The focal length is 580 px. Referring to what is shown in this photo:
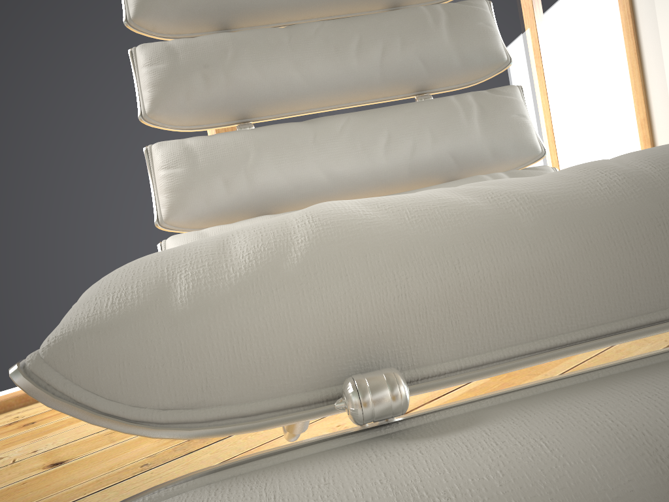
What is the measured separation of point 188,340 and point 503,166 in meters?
0.69

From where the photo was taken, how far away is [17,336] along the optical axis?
160cm

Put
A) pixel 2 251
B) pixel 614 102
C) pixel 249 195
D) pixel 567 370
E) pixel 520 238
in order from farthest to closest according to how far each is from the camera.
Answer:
pixel 614 102 → pixel 2 251 → pixel 567 370 → pixel 249 195 → pixel 520 238

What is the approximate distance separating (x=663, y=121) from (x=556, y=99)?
3.17 ft

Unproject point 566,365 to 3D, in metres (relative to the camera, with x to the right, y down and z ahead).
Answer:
(0.45, 0.26, 1.13)

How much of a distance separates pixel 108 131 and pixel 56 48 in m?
0.27

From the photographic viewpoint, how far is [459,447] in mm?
213

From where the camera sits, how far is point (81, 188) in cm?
172

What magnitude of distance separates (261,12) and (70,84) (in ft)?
3.51

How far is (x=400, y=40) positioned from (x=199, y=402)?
71cm

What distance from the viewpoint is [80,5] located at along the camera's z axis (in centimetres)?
175

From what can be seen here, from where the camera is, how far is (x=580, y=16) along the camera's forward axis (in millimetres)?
3265

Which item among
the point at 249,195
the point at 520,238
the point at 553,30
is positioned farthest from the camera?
the point at 553,30

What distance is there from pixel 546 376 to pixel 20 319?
1.37m

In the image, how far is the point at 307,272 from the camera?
0.26 meters

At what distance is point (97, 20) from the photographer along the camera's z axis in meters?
1.77

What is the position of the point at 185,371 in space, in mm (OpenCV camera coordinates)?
(-63, 58, 243)

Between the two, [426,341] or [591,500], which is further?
[426,341]

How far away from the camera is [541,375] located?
3.59 feet

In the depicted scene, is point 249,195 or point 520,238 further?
point 249,195

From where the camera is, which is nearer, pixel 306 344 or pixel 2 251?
pixel 306 344

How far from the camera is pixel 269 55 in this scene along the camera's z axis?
0.81 metres

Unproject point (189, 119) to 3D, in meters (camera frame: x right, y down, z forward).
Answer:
(-0.21, -0.16, 0.83)
